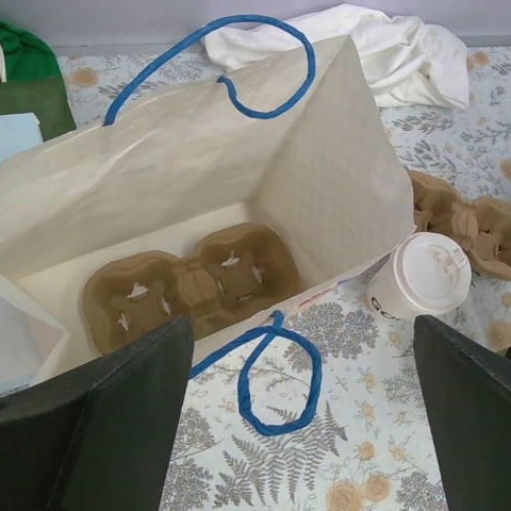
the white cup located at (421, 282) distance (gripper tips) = 335 mm
